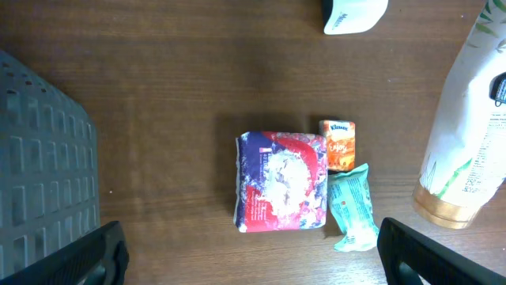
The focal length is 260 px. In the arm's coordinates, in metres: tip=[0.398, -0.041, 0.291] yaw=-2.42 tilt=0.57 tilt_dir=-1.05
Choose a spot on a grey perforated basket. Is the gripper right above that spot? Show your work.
Grey perforated basket: at (50, 212)
Spot straight below the gripper: (228, 185)
Offset right in the image ≈ -0.167 m
Offset up in the image ≈ -0.017 m
Image right, in the arm's axes = (cos(yaw), sin(yaw)) = (cos(-2.42), sin(-2.42)) = (-0.751, -0.661)
Image up, in the arm's axes = (-sin(yaw), cos(yaw)) = (0.661, -0.751)
Move = offset right × image right + offset up × image up = -0.167 × (-0.751, -0.661) + (-0.017) × (0.661, -0.751) = (0.114, 0.123) m
Goal = tip + move = (0.398, -0.041) + (0.114, 0.123) = (0.512, 0.082) m
Distance to move = √(0.114² + 0.123²) = 0.168 m
Lined up (within 0.02 m)? 0.168 ≥ 0.02, so no
